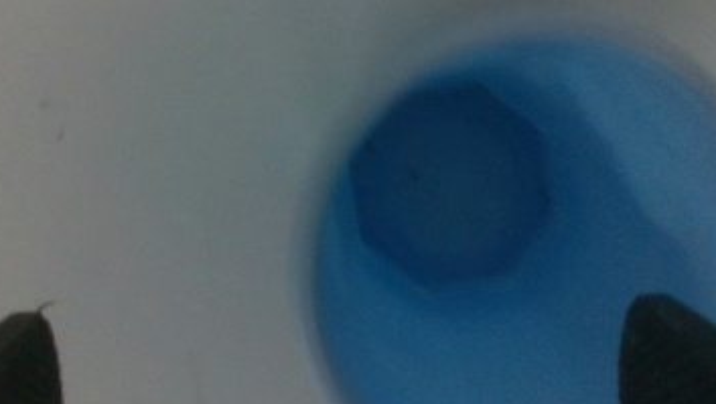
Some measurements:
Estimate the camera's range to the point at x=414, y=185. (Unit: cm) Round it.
21 centimeters.
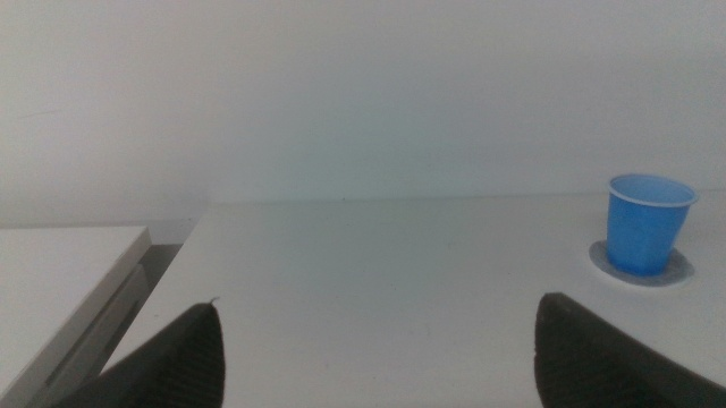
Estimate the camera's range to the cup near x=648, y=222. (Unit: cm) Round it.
44 centimeters.
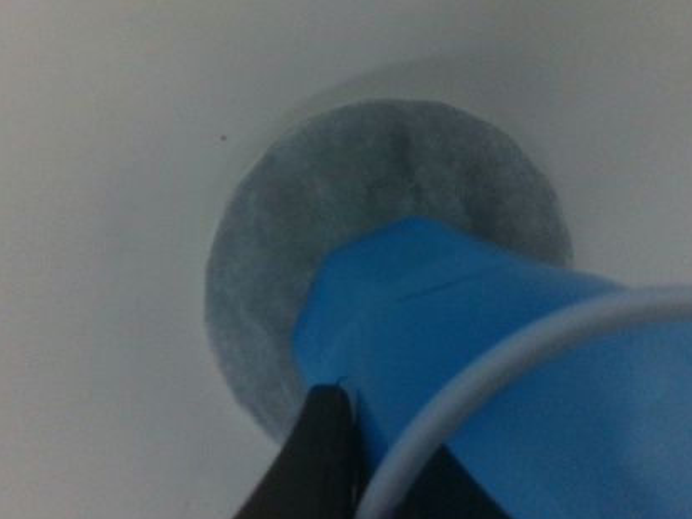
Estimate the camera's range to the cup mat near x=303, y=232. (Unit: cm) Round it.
19 centimeters.
